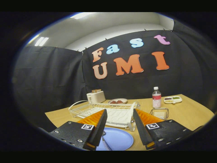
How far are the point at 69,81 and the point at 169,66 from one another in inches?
50.45

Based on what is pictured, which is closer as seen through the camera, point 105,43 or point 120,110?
point 120,110

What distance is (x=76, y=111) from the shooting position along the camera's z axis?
534 millimetres

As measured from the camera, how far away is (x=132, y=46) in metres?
0.757

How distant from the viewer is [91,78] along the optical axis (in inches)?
43.39

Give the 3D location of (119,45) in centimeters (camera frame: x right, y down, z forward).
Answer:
(12.1, -52.8, 85.2)

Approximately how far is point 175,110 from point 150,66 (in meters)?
0.549

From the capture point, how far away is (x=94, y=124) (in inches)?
3.33

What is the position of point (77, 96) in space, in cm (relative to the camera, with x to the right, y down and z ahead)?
(-49.1, 26.6, 107.3)

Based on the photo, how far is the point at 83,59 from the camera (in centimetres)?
118.8

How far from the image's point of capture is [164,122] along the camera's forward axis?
59mm

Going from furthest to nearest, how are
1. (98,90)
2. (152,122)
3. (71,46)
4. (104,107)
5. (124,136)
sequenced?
1. (71,46)
2. (98,90)
3. (104,107)
4. (124,136)
5. (152,122)

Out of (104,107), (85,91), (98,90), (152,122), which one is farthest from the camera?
(85,91)

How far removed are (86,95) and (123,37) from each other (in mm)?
1148

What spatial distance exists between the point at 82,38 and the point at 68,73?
1.064 m

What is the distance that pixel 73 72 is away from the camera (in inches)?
41.82

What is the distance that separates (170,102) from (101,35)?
1.478 m

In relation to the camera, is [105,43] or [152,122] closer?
[152,122]

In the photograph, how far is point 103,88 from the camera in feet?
3.213

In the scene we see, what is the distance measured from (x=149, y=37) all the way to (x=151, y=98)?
31.83 inches

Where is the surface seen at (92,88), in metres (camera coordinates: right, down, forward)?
(-0.242, 0.128, 1.096)

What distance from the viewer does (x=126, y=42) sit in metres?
0.798

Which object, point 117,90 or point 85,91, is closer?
point 117,90
